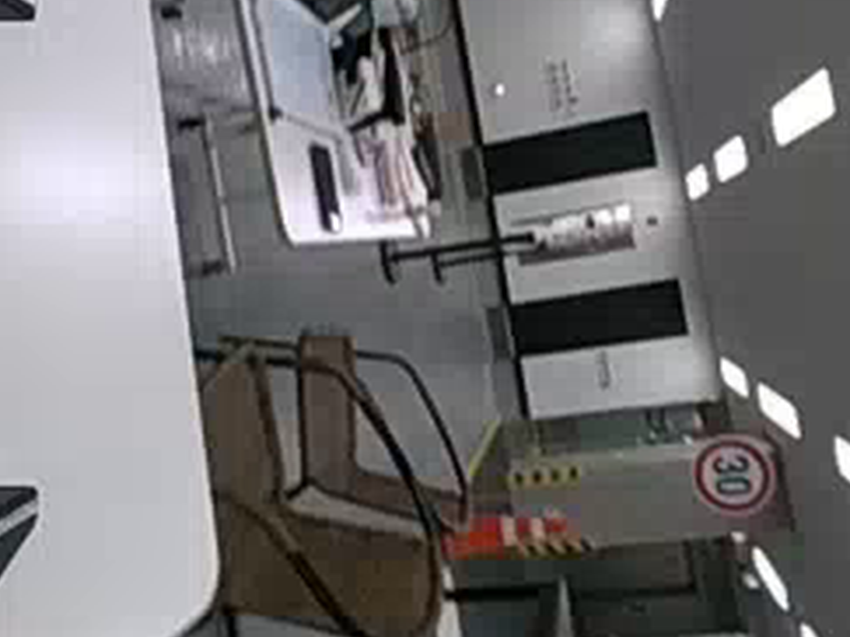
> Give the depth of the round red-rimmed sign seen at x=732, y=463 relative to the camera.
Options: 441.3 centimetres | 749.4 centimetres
441.3 centimetres
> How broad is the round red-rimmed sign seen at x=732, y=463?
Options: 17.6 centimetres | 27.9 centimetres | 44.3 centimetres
44.3 centimetres
